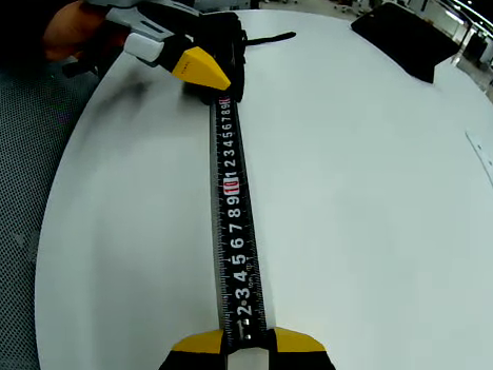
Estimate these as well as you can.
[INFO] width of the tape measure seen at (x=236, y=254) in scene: 2.3 cm.
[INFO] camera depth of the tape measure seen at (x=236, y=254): 12.0 cm.
